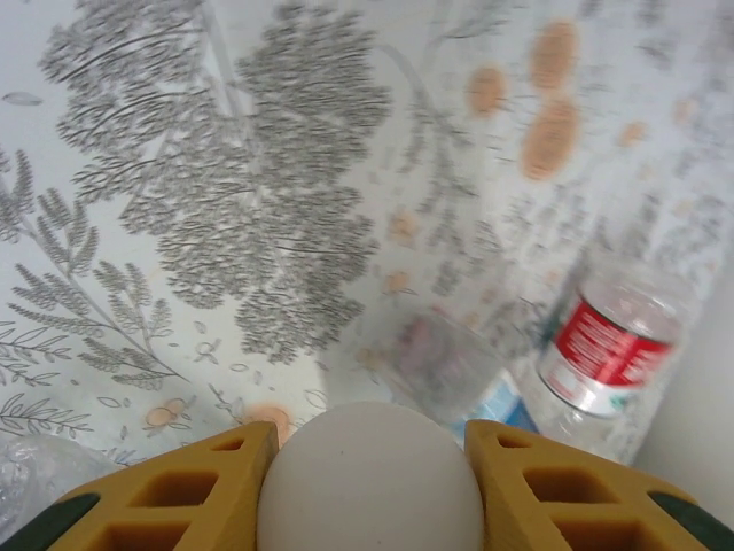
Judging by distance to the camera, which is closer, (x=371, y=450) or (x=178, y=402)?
(x=371, y=450)

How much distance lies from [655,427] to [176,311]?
73.1cm

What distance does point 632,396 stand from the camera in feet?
0.92

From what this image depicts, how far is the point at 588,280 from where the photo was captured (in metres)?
0.28

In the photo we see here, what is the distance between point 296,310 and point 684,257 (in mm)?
357

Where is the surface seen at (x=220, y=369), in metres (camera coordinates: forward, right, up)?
(0.192, -0.060, -0.040)

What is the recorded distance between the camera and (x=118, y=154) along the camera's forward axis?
0.438 feet

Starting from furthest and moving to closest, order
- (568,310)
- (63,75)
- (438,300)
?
(568,310) > (438,300) > (63,75)

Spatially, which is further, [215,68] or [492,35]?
[492,35]

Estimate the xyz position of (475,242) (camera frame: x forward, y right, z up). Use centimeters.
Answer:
(23.5, 5.9, 1.7)

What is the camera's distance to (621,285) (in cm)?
26.2

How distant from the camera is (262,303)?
0.19m

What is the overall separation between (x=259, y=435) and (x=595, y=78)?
0.23m

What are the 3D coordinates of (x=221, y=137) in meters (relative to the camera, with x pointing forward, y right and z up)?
(0.146, -0.046, 0.045)

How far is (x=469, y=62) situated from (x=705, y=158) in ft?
0.79

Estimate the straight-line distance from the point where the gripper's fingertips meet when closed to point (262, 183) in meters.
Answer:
0.10

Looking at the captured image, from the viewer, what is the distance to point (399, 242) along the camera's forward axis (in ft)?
0.68

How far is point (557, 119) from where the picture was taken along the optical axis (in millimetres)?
221

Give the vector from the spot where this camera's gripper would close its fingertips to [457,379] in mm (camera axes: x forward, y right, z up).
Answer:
(115, 42, -13)

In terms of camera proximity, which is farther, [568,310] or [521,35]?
[568,310]

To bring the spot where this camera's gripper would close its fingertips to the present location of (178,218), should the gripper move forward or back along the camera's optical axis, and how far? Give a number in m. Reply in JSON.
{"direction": "forward", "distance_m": 0.058}

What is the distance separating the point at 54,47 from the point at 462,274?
0.19 metres

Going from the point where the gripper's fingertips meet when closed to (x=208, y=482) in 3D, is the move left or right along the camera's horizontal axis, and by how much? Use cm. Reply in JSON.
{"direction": "left", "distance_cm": 2.6}

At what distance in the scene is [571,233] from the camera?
27.6 cm

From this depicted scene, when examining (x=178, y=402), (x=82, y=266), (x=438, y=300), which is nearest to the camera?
(x=82, y=266)

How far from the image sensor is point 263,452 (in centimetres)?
7.8
